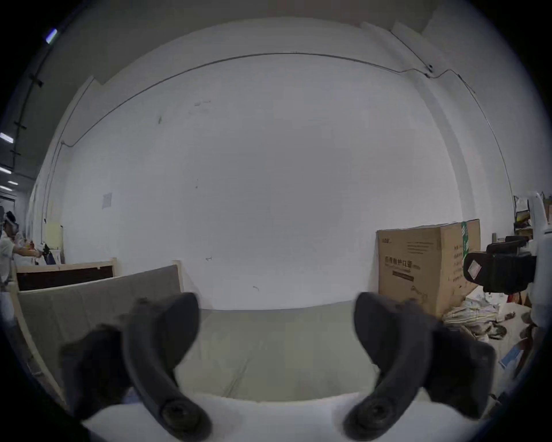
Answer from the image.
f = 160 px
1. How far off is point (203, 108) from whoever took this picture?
Depth: 48.8 in.
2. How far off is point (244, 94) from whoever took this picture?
Depth: 48.8 in.
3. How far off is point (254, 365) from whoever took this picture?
Depth: 18.9 in.
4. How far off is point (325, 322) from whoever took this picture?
Depth: 31.3 in.
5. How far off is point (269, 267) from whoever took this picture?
Depth: 43.4 in.
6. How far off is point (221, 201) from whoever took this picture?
Depth: 45.3 in.
